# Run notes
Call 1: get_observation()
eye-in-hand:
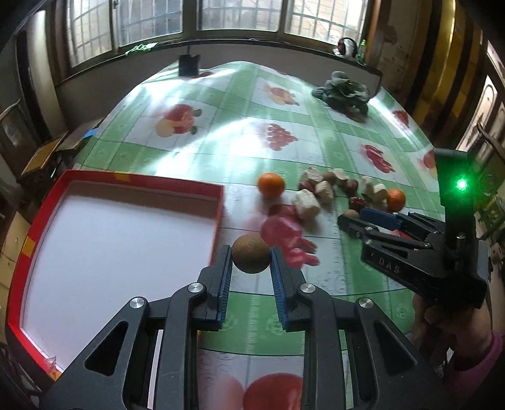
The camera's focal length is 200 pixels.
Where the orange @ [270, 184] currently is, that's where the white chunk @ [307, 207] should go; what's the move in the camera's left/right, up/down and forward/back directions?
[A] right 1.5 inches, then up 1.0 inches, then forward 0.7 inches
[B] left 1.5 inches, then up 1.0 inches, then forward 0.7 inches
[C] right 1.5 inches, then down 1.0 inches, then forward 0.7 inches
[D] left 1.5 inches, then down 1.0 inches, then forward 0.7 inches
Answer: B
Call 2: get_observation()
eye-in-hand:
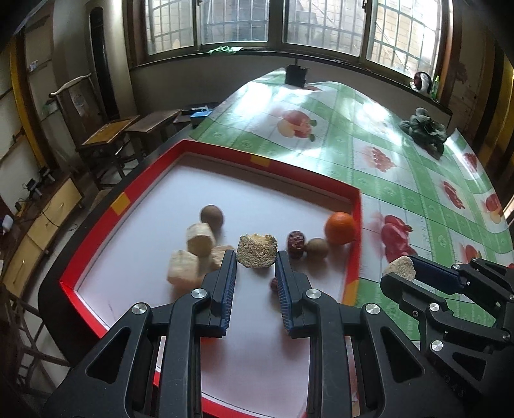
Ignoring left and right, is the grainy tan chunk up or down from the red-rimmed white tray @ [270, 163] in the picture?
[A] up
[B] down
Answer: B
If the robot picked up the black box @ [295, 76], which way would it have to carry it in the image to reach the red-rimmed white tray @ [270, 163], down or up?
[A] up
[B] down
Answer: B
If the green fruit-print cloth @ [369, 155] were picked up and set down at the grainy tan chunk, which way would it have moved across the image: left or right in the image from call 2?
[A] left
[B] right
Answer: A
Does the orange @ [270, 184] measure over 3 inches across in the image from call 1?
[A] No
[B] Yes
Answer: A
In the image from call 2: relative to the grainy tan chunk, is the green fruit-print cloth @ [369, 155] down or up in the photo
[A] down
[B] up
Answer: B
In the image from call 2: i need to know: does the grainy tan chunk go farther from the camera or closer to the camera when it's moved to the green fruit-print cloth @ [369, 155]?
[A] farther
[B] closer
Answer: A
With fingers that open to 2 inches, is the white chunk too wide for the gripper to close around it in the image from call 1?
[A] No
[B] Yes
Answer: A
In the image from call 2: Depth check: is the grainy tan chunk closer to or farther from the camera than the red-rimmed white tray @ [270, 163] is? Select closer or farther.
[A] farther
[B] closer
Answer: B
